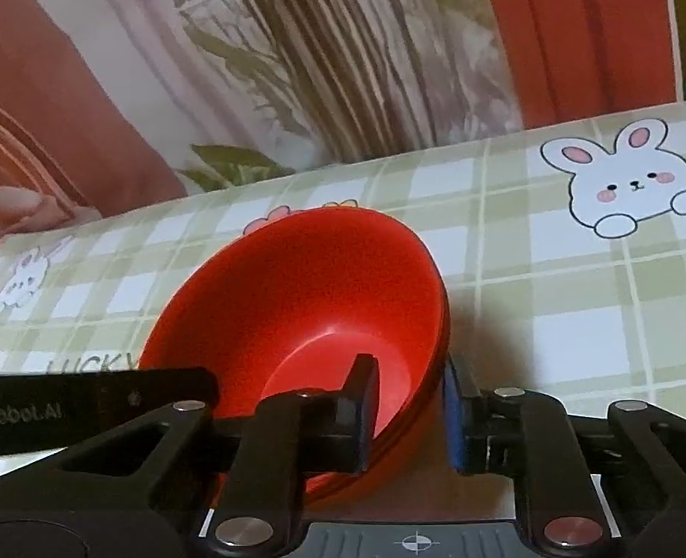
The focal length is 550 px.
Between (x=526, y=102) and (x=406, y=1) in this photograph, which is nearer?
(x=406, y=1)

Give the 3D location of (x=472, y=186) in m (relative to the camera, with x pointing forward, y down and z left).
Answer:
(0.293, -0.050, -0.070)

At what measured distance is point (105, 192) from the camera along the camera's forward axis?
0.486m

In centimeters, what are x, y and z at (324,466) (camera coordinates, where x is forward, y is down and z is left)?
(9.1, 3.2, 0.4)

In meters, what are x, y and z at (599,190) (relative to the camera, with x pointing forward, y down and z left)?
(0.251, -0.042, -0.125)

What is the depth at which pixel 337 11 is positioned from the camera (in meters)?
0.318

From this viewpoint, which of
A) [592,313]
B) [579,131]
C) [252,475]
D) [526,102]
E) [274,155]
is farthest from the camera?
[274,155]

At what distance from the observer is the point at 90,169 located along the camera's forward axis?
463 millimetres

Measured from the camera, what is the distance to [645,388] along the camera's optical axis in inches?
6.91

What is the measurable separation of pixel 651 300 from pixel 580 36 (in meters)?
0.178

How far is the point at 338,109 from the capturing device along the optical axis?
0.380 meters

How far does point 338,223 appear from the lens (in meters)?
0.194

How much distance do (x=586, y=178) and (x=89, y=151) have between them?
15.58 inches

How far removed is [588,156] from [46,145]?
0.437 m

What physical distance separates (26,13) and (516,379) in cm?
39.8

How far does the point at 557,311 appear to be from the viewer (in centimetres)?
21.5

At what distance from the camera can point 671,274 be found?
0.659 ft

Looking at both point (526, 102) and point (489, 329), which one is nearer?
point (489, 329)

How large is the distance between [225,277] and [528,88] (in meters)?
0.232

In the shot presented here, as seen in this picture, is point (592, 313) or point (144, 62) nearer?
point (592, 313)

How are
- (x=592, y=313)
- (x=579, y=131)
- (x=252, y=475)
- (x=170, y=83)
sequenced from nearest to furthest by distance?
(x=252, y=475) < (x=592, y=313) < (x=579, y=131) < (x=170, y=83)

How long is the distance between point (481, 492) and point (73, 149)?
43.1 cm

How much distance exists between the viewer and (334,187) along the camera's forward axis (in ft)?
1.147
